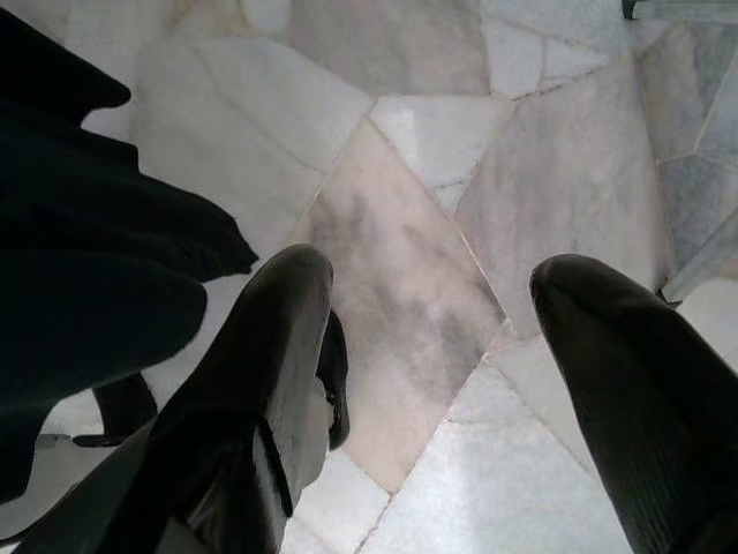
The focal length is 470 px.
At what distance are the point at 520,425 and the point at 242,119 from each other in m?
0.560

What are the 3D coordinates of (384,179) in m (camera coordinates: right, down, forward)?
(0.019, -0.125, 0.626)

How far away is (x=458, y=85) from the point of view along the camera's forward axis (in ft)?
2.028

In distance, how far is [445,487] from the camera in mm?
626

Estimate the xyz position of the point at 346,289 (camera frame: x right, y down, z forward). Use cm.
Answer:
(-3.2, 2.3, 63.0)

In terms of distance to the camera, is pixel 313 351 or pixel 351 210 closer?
pixel 313 351

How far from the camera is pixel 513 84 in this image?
24.19 inches

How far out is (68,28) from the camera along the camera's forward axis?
649 millimetres

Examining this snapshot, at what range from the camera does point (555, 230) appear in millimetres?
615

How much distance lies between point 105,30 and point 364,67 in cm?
37.0

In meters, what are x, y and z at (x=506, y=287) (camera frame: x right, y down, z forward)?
(0.182, 0.021, 0.618)

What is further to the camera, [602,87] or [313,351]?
[602,87]

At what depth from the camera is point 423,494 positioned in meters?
0.628

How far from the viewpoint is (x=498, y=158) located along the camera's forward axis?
0.618 m

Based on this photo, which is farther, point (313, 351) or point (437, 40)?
point (437, 40)

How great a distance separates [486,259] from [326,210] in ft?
0.733

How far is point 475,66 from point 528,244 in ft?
0.810

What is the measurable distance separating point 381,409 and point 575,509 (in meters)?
0.292

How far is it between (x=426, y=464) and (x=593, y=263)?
59.6 centimetres

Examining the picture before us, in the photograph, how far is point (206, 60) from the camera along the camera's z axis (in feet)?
2.104

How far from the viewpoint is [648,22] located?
1.970 ft
